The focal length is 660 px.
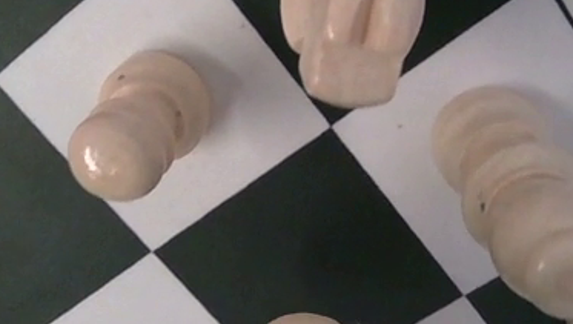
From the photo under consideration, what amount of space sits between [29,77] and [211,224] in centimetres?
3.6

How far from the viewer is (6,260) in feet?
0.372

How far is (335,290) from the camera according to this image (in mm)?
111

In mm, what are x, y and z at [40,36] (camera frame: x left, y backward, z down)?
(37, -99, -19)

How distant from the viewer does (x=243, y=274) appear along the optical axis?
4.38 inches

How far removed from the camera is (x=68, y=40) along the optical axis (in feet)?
0.326

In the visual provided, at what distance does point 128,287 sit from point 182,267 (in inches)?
0.41

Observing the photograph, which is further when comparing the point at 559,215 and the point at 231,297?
the point at 231,297

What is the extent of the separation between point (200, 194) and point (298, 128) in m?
0.020

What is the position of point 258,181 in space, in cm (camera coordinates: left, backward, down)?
(0.4, -10.5, 0.3)

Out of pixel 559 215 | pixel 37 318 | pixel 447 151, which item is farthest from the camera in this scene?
pixel 37 318

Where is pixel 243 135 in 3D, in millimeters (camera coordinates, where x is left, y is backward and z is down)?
(7, -103, -4)

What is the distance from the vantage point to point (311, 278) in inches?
4.36

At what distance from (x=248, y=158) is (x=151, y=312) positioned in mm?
34

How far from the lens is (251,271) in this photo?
0.111 meters

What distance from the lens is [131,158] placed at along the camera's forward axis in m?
0.077

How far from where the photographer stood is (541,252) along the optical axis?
0.063 meters

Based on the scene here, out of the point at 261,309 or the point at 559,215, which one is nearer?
the point at 559,215

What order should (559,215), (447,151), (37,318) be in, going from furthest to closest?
(37,318) → (447,151) → (559,215)

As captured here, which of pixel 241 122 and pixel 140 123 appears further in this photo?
pixel 241 122

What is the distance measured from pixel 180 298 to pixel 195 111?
3.6cm

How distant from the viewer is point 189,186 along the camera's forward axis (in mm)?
106

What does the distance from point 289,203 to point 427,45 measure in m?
0.033
